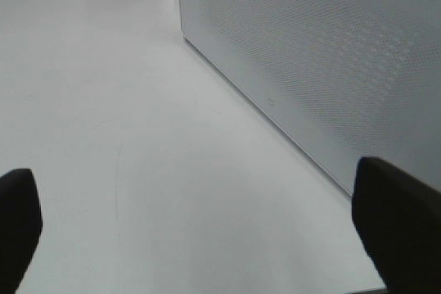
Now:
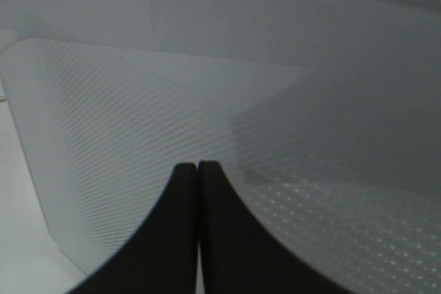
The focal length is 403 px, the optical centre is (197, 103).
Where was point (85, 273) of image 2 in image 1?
[197, 54]
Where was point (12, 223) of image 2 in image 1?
[159, 25]
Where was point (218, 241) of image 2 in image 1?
on the gripper
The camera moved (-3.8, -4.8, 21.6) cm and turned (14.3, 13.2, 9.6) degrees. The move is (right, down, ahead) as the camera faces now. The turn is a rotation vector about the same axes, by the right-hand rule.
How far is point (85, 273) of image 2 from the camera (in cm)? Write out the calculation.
Match in image 1: (197, 54)
Lens distortion: small
Corrected for the turn = (197, 54) rotated by (-14.3, -13.2, -9.6) degrees = (102, 164)
Shift in y = 164 - 273 = -109 px
Pixels from centre = 164 - 103 = 61 px
Depth = (focal length · move down - pixels from centre · move ahead) / shift = (403 · (-4.8) - 61 · 21.6) / (-109) = (-1934.4 - 1317.6) / (-109) = -3252 / (-109) = 29.8 cm
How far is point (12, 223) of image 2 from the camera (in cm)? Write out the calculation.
Match in image 1: (159, 25)
Lens distortion: small
Corrected for the turn = (159, 25) rotated by (-14.3, -13.2, -9.6) degrees = (58, 141)
Shift in y = 141 - 223 = -82 px
Pixels from centre = 141 - 103 = 38 px
Depth = (focal length · move down - pixels from centre · move ahead) / shift = (403 · (-4.8) - 38 · 21.6) / (-82) = (-1934.4 - 820.8) / (-82) = -2755.2 / (-82) = 33.6 cm
